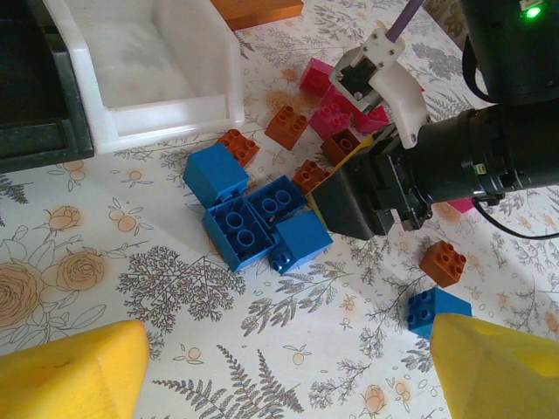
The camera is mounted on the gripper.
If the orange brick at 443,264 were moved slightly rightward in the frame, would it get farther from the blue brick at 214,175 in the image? Yes
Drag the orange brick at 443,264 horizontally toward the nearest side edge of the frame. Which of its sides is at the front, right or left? Right
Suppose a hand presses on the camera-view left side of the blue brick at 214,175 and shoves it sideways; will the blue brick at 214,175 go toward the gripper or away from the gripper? Toward the gripper
